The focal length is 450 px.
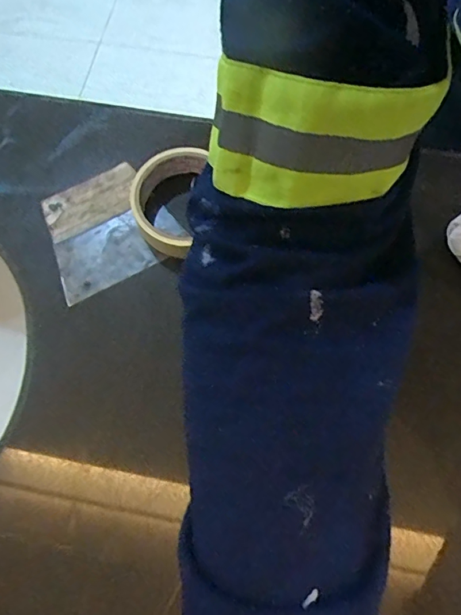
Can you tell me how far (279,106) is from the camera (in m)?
0.167

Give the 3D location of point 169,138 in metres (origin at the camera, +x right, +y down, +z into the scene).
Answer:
(-0.057, -0.156, 0.421)

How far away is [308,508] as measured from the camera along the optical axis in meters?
0.159

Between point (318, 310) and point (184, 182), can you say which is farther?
point (184, 182)

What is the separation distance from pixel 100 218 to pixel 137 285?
71 mm

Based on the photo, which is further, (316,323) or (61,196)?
(61,196)

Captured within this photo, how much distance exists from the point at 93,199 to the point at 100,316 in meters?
0.107

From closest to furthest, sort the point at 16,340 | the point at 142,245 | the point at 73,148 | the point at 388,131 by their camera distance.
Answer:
the point at 388,131 → the point at 142,245 → the point at 73,148 → the point at 16,340

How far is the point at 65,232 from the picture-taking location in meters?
0.378

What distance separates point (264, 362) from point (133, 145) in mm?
310

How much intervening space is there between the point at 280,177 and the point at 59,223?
260 mm

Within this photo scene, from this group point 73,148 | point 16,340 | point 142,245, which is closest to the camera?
point 142,245

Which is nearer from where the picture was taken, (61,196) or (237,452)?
(237,452)

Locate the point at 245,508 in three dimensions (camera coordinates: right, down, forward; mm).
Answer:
(5, 72, 162)

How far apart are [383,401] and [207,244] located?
0.100m

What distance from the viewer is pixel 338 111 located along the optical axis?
0.161 m

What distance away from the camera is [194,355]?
19.1cm

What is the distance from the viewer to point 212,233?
0.662 feet

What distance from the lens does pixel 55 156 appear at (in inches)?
16.19

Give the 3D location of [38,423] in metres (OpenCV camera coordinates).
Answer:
(-0.142, 0.085, 0.335)

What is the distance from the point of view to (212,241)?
0.202 metres

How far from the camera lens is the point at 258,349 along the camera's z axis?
0.603 feet
